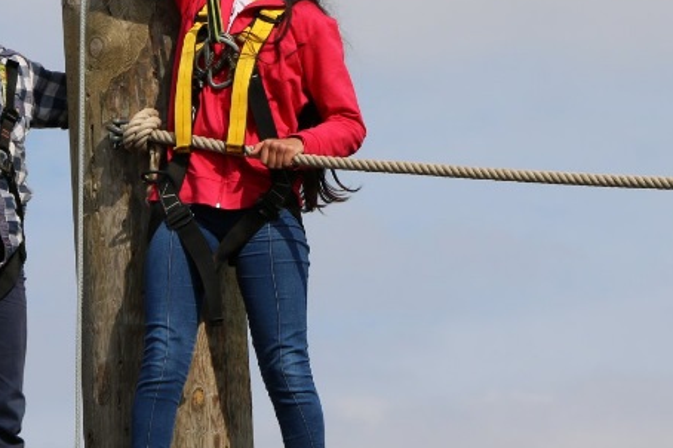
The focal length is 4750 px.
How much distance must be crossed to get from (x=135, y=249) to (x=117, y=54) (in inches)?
21.2

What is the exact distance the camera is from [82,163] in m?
12.1

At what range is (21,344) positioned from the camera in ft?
38.6

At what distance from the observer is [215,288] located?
459 inches

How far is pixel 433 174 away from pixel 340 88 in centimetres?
32

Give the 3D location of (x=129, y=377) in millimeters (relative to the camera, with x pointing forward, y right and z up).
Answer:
(11831, -515, -382)

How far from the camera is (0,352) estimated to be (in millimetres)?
11670

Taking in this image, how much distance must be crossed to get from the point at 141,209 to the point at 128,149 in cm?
18

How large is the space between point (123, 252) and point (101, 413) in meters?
0.41

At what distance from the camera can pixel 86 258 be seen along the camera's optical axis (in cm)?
1207

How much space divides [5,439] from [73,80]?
1080 millimetres

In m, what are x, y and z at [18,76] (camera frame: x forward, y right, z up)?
(12.30, -0.82, 0.38)

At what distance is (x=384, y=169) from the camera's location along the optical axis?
11885mm

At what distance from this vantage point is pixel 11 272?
11774 mm

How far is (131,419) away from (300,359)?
1.83 ft

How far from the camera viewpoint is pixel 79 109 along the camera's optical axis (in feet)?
39.8

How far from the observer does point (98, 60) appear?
39.9 feet

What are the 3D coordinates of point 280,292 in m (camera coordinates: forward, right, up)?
(11.49, -0.13, -0.17)
